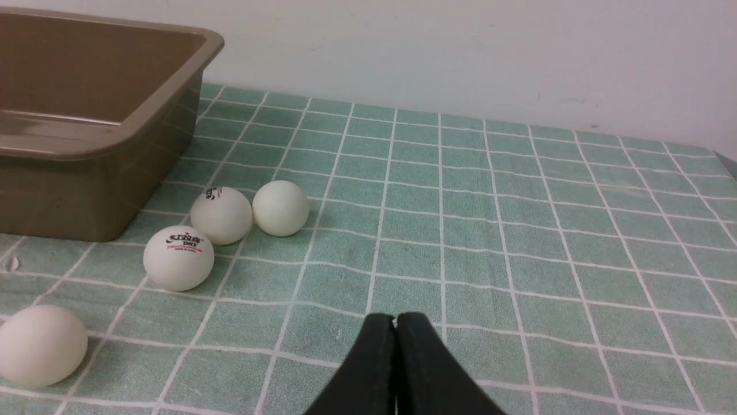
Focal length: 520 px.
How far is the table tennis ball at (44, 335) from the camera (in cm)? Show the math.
Physical size ~ 4.1 cm
Edge pixels: (44, 304), (44, 387)
Apparent size = 387 - 304 = 83 px
Depth = focal length * physical size / apparent size = 520 * 4.1 / 83 = 25.7 cm
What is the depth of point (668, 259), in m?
0.411
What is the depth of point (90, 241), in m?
0.364
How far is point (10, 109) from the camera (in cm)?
49.5
